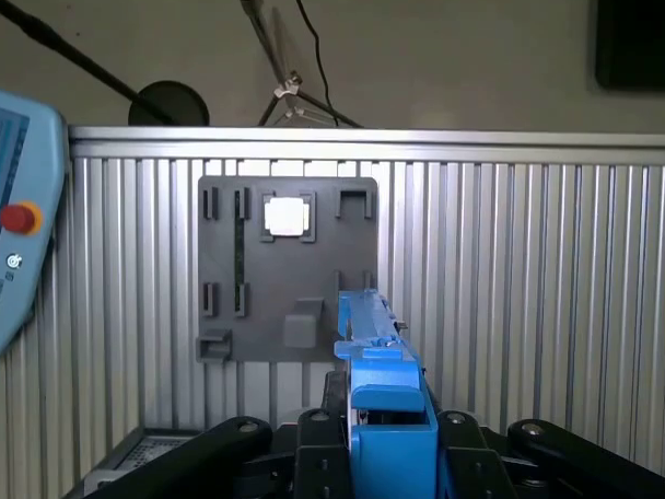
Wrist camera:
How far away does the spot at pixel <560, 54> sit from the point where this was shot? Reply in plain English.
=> The spot at pixel <560, 54> sits 1310 millimeters from the camera.
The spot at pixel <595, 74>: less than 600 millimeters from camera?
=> No
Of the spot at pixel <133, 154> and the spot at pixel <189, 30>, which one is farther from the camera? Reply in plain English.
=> Seen from the camera, of the spot at pixel <189, 30> and the spot at pixel <133, 154> the further one is the spot at pixel <189, 30>.
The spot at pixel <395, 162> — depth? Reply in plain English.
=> In this image, the depth of the spot at pixel <395, 162> is roughly 512 millimeters.
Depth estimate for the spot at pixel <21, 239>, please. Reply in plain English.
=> The range from the camera to the spot at pixel <21, 239> is 471 millimeters.
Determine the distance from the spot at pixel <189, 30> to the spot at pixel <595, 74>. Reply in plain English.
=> Going straight from the spot at pixel <189, 30> to the spot at pixel <595, 74> covers 1242 millimeters.
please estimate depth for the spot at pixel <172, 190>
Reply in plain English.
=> The camera sees the spot at pixel <172, 190> at a depth of 510 millimeters.
